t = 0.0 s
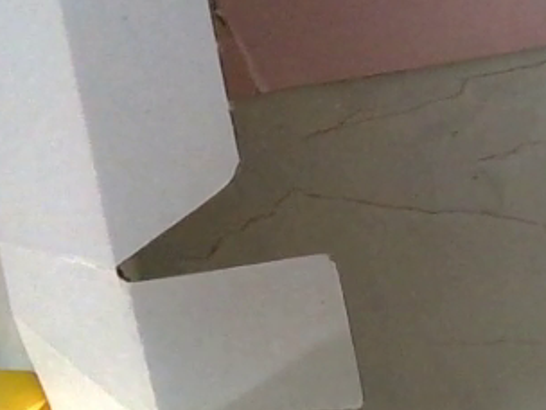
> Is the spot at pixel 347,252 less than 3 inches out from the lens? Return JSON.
{"answer": false}
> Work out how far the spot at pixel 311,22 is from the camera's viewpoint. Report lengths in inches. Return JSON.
{"answer_in": 6.8}
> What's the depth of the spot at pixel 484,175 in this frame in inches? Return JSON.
{"answer_in": 6.0}
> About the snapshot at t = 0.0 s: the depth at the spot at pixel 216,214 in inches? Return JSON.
{"answer_in": 8.8}
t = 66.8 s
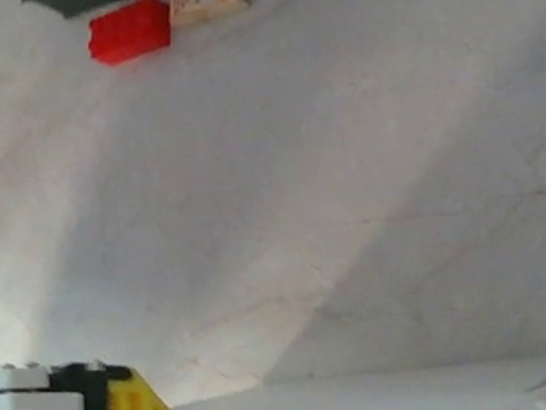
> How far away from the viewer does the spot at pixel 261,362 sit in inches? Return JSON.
{"answer_in": 16.5}
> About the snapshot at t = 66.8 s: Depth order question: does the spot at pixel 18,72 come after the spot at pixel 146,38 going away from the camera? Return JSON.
{"answer": true}
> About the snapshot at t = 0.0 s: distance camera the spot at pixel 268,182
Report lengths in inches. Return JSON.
{"answer_in": 7.9}
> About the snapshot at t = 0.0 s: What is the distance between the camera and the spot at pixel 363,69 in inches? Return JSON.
{"answer_in": 6.6}
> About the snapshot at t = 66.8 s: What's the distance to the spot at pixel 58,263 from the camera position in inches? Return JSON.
{"answer_in": 21.5}
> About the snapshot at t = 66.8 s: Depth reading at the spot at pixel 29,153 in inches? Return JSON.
{"answer_in": 23.1}
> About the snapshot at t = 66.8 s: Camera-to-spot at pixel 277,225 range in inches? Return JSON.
{"answer_in": 16.7}
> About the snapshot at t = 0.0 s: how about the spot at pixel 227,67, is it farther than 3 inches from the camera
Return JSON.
{"answer": true}
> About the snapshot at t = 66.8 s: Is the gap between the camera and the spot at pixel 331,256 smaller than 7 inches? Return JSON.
{"answer": false}
